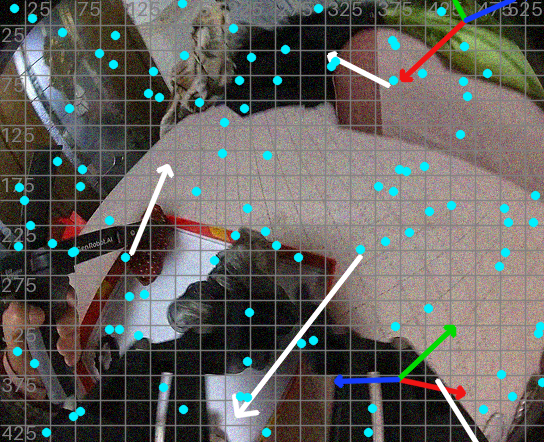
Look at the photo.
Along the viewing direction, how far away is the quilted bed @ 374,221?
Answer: Around 0.203 meters.
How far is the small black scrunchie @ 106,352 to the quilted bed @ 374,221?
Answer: 0.356 meters
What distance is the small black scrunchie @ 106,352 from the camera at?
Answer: It's roughly 0.171 meters from the lens.
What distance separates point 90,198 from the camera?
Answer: Somewhere near 0.663 meters.
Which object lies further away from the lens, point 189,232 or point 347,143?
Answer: Point 347,143, by depth.
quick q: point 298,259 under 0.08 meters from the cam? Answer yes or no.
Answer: no
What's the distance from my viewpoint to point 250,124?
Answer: It's about 0.390 meters away.
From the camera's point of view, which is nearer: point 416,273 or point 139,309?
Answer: Closer: point 416,273
